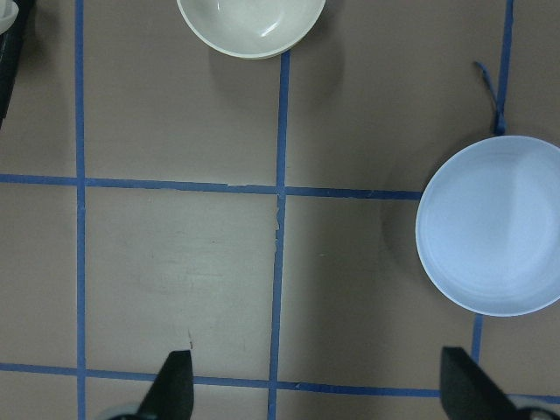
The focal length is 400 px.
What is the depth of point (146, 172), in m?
0.48
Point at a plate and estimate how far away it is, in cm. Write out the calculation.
Location: (494, 227)
Opposite edges: (487, 139), (487, 315)
Size in pixels = 315 - 139 = 176 px
Physical size ~ 19.6 cm
Distance = focal length * physical size / size in pixels = 400 * 19.6 / 176 = 44.5 cm
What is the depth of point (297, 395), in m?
0.50
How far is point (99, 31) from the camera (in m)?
0.47
